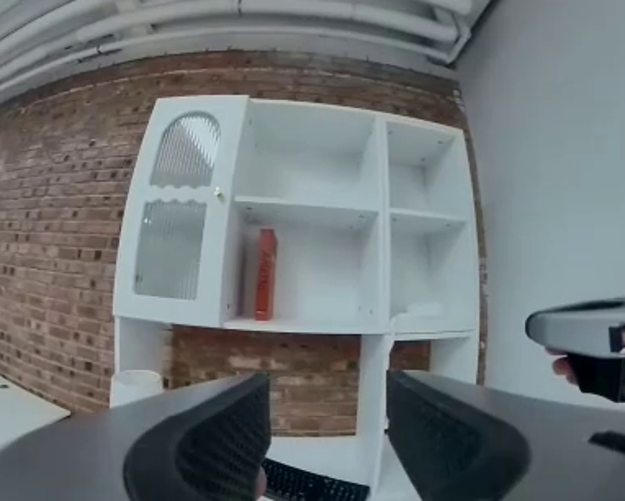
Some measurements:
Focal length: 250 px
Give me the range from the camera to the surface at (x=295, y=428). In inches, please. 31.4 inches
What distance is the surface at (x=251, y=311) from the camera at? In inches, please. 31.3 inches
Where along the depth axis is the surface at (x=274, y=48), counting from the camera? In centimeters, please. 108.5 centimeters
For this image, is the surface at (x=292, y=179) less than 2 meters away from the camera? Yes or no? yes
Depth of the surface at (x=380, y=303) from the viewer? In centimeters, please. 60.1 centimeters
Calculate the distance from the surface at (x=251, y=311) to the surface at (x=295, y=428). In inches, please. 18.9 inches
